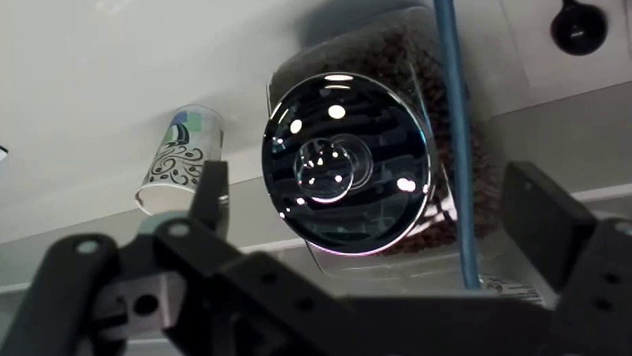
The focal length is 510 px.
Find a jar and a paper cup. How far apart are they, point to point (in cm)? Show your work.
Jar: pixel (357, 157), depth ≈ 33.0 cm
Paper cup: pixel (191, 143), depth ≈ 53.2 cm
Offset across the image ≈ 13.8 cm
Depth offset = 53.2 − 33.0 = 20.2 cm
Straight-line distance = √(offset across the image² + depth offset²) = √(13.8² + 20.2²) = 24.5 cm
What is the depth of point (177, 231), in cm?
11.4
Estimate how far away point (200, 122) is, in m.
0.56
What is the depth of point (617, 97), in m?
0.45
